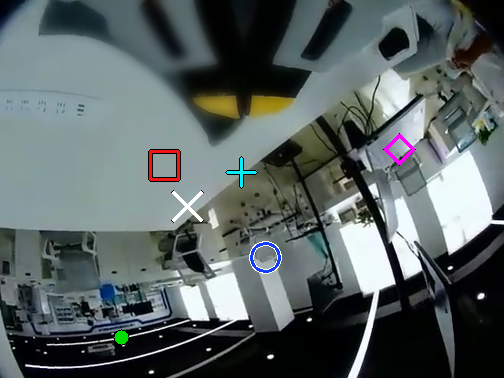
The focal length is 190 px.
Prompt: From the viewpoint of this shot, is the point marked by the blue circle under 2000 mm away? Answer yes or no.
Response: No

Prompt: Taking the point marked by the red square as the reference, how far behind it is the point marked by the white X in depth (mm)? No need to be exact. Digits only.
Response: 260

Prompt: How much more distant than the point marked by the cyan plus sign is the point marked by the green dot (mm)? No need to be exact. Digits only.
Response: 3001

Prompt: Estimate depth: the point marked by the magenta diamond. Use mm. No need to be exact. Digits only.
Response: 538

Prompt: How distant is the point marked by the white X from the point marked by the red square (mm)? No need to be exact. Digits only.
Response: 290

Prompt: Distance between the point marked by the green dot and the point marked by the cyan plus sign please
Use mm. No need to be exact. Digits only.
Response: 6873

